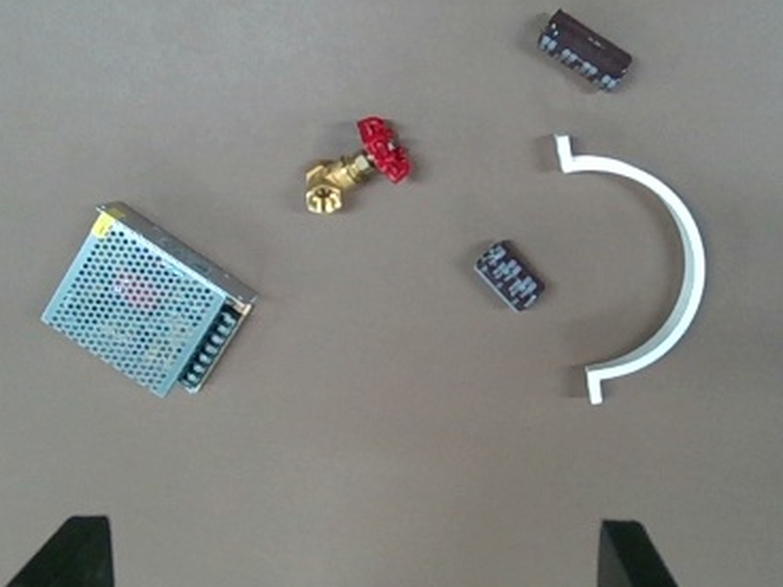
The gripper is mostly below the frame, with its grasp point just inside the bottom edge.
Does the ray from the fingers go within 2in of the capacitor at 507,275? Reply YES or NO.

NO

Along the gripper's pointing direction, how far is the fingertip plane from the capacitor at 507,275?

42.7cm

